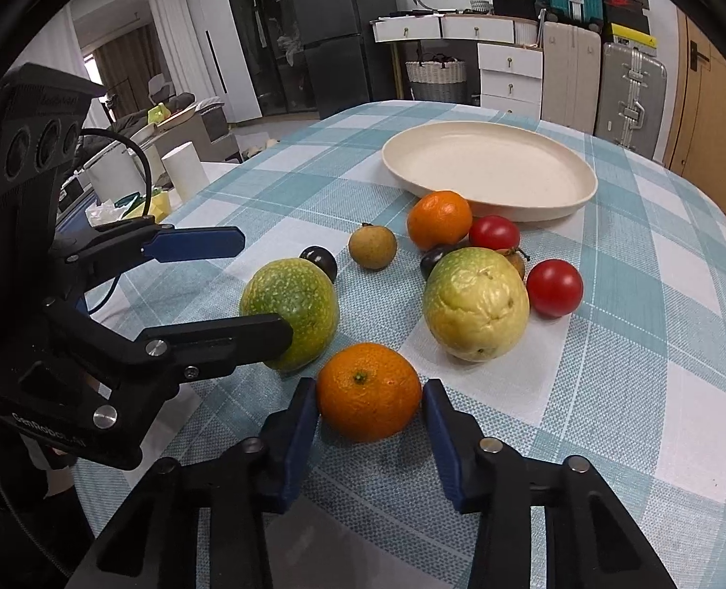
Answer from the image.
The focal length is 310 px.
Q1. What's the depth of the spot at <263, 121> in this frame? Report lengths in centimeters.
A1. Around 274.4 cm.

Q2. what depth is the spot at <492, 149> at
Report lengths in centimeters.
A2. Around 30.6 cm.

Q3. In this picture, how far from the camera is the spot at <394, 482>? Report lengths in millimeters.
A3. Around 110 mm.

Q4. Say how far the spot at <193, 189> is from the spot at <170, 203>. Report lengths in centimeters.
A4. Around 6.9 cm.

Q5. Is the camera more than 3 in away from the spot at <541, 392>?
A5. Yep.

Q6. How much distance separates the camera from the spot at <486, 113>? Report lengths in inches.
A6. Around 17.7 in.

